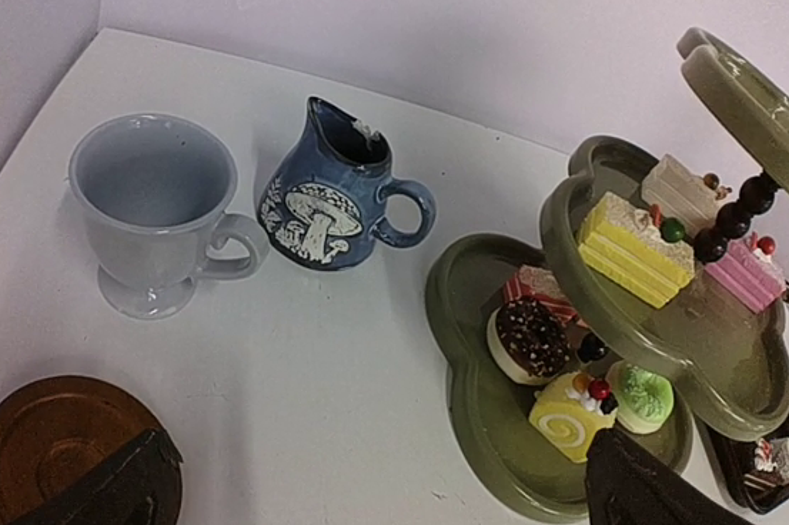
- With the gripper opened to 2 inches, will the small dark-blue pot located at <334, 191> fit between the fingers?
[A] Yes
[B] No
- [B] No
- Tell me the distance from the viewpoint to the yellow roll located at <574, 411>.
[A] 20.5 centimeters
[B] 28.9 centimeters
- [B] 28.9 centimeters
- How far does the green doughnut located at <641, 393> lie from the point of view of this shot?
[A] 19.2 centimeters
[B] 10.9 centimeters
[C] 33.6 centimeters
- [C] 33.6 centimeters
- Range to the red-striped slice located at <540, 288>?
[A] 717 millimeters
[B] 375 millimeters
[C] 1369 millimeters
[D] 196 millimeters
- [B] 375 millimeters
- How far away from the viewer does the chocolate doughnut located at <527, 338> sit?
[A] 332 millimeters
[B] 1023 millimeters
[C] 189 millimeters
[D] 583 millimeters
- [A] 332 millimeters
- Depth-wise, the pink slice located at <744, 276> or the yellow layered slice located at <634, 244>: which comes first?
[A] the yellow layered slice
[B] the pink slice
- [A] the yellow layered slice
